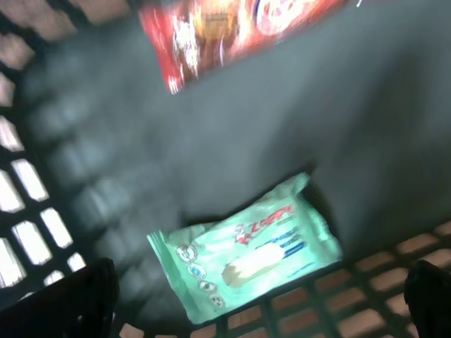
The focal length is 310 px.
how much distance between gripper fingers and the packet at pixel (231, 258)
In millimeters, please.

132 mm

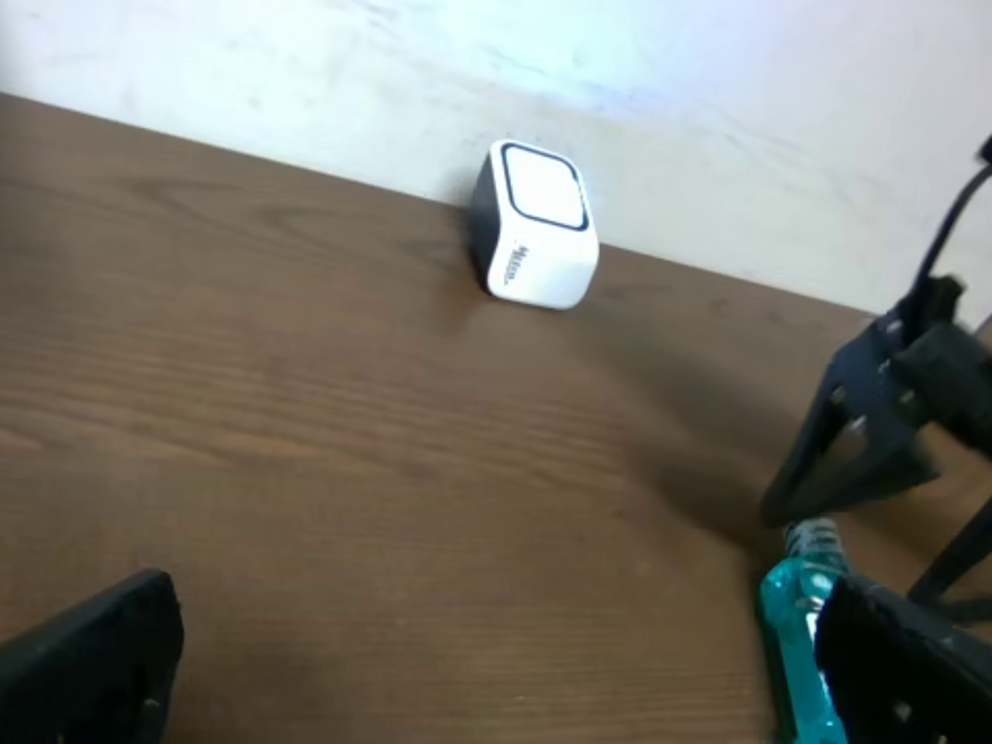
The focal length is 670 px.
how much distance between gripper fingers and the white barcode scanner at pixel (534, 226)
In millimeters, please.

439 mm

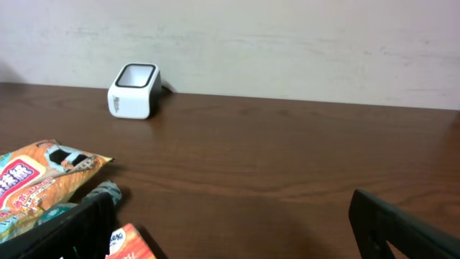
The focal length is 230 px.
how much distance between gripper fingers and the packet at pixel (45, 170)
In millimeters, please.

292 mm

